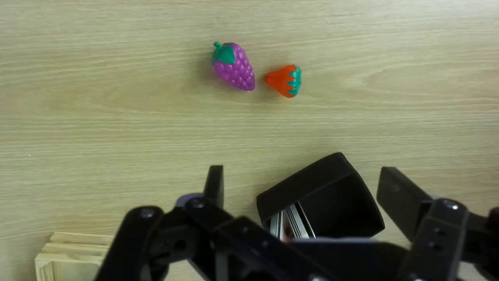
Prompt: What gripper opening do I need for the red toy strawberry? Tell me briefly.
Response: A grasp on the red toy strawberry requires a jaw opening of about 5.3 cm.

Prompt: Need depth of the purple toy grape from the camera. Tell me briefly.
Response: The camera is separated from the purple toy grape by 36.8 cm.

